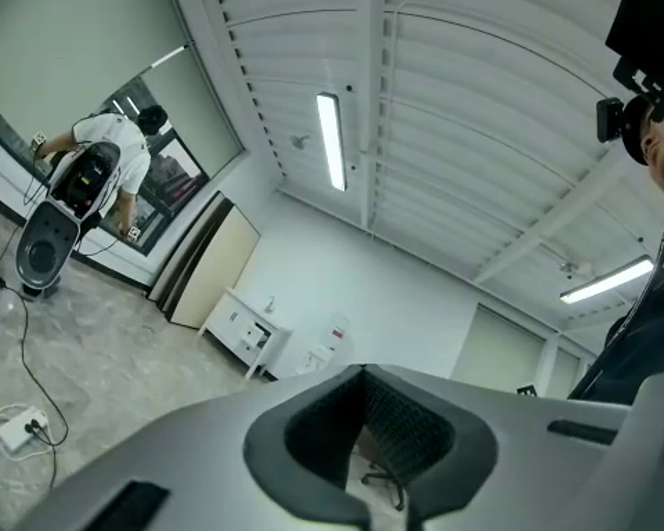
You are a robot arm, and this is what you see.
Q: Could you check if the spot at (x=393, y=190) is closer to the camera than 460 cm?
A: yes
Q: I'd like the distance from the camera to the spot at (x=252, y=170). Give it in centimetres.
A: ~344.4 cm
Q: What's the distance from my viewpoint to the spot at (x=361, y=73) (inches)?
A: ~52.1 in
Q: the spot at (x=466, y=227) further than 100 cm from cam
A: yes
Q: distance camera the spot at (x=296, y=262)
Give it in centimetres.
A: ~358.1 cm
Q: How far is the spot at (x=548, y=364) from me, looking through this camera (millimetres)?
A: ~2282 mm
